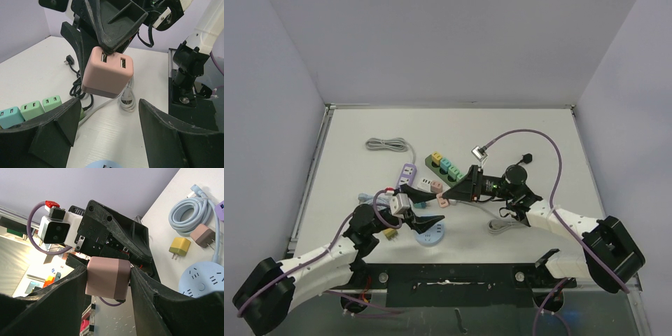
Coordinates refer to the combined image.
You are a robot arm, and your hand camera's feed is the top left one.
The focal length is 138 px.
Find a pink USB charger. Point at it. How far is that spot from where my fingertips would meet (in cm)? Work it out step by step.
Where the fingertips would meet: pixel (109, 100), depth ≈ 15.0 cm
Pink USB charger: pixel (108, 71), depth ≈ 11.3 cm
Ahead = object depth - fingertip depth = 11.3 - 15.0 = -3.7 cm
Right of the fingertips ≈ 0.0 cm
Down from the fingertips ≈ -2.7 cm
Straight-line distance = sqrt(ahead^2 + right^2 + down^2) = sqrt((-3.7)^2 + 0.0^2 + (-2.7)^2) = 4.6 cm
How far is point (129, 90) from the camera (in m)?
0.406
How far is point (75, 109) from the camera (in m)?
0.128
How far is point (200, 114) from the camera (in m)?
0.390
